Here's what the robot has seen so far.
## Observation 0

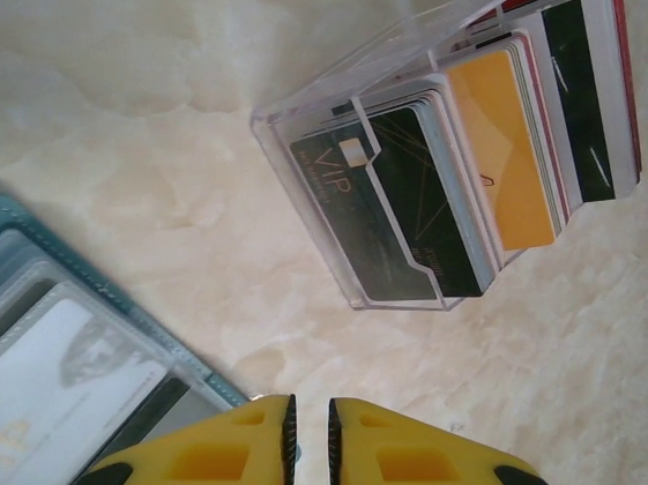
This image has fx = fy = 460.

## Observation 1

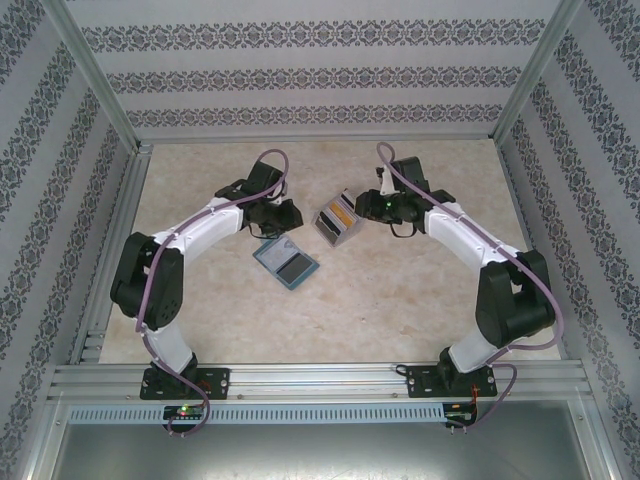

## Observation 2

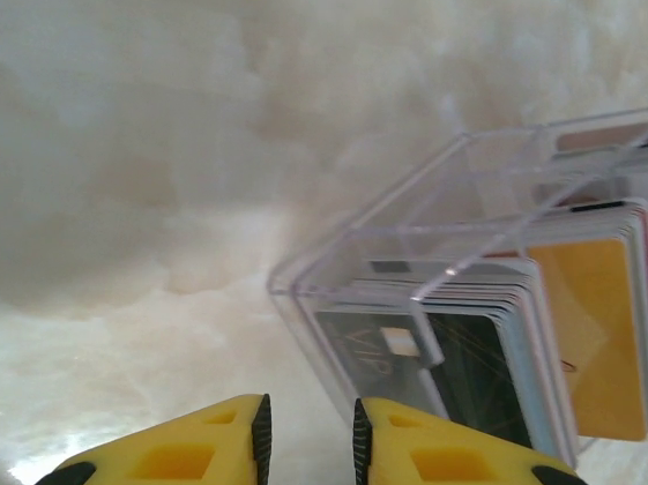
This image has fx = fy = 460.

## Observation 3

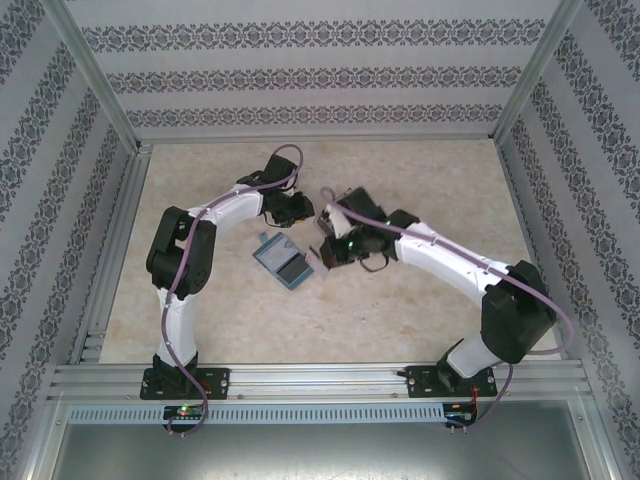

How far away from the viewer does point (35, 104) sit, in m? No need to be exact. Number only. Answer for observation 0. 0.14
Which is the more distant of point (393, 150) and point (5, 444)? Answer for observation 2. point (393, 150)
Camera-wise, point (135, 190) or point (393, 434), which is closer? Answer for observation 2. point (393, 434)
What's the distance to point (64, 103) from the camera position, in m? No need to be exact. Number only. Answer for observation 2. 0.10
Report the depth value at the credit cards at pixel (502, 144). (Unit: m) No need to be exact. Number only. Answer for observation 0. 0.18
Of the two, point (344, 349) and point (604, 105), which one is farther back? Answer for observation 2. point (604, 105)
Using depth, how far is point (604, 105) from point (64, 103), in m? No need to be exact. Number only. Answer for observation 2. 0.23
